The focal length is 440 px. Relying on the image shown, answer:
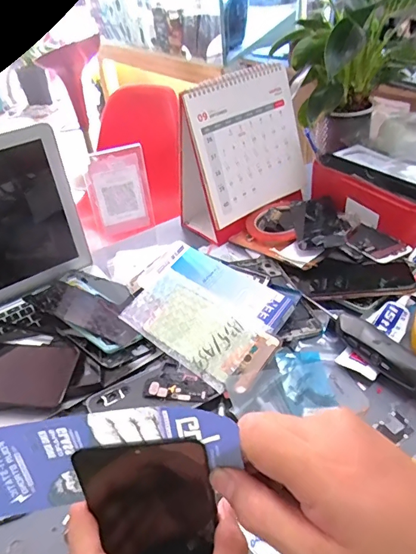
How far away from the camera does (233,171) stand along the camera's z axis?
2.235 feet

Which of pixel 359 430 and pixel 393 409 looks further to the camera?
pixel 393 409

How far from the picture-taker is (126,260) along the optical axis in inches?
27.32

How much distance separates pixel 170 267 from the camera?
575 mm

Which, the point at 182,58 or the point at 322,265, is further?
the point at 182,58

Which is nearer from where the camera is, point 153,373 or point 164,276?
point 153,373

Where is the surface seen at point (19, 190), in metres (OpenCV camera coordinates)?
(-0.397, -0.182, 0.930)

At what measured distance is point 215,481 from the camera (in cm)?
25.1

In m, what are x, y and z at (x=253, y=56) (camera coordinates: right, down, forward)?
(0.208, -1.007, 2.010)

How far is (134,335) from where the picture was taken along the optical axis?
1.710 feet

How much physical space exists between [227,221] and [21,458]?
49.0 cm

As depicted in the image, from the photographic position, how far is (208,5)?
2116 millimetres

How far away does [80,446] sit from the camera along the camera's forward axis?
24.1 centimetres

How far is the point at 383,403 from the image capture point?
44.6cm

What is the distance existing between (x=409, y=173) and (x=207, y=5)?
1915 millimetres

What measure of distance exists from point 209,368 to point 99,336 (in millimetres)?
134

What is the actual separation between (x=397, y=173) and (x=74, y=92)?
2393mm

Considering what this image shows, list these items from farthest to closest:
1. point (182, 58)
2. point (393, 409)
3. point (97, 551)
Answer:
point (182, 58) → point (393, 409) → point (97, 551)

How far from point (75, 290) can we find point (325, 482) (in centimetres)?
44.4

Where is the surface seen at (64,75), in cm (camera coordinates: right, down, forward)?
(-81.5, -114.2, 249.5)

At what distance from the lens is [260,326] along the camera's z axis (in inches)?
19.08

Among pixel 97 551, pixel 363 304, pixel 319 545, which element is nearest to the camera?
pixel 319 545

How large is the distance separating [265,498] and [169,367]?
267 mm
